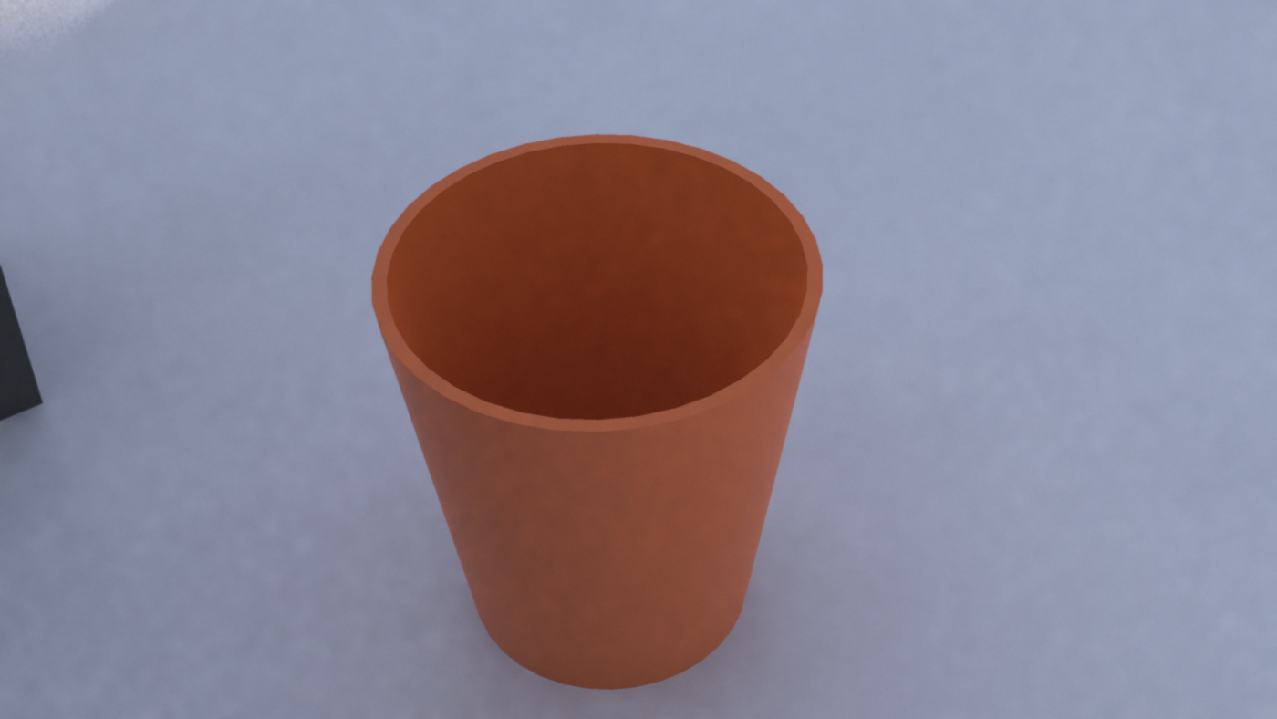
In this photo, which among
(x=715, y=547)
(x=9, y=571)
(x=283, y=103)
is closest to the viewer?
(x=715, y=547)

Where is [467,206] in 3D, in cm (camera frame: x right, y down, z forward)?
(-3.6, -3.2, 42.5)

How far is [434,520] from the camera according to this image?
47.7cm

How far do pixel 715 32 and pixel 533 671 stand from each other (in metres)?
0.247

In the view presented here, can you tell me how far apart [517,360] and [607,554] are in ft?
0.228

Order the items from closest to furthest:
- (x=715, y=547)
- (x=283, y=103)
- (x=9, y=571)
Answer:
1. (x=715, y=547)
2. (x=9, y=571)
3. (x=283, y=103)

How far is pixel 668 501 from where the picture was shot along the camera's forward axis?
389 mm

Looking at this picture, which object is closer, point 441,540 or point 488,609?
point 488,609

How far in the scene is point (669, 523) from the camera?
394mm

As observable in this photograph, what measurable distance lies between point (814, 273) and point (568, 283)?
0.071 metres

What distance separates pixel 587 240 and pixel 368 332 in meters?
0.103

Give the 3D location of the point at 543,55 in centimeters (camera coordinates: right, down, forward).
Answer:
(-2.9, -9.1, 61.3)

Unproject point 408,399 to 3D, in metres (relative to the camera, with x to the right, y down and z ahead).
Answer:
(-0.045, 0.008, 0.395)

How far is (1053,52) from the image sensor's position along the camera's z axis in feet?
1.999

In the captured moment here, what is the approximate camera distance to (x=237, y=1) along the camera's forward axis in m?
0.637

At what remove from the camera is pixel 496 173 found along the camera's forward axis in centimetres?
42.6

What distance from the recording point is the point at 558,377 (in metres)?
0.461

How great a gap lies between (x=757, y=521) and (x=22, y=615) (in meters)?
0.168

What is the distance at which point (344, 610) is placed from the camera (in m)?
0.458

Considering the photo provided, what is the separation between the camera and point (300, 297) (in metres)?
0.535

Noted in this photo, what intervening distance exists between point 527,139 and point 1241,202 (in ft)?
0.652

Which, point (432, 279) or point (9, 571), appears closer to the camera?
point (432, 279)
